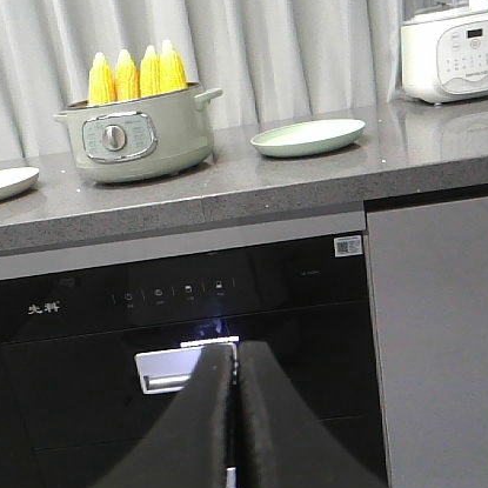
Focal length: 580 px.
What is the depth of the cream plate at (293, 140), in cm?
93.9
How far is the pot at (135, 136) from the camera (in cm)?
96.0
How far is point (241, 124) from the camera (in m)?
1.418
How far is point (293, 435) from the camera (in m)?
0.082
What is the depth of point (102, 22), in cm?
135.9
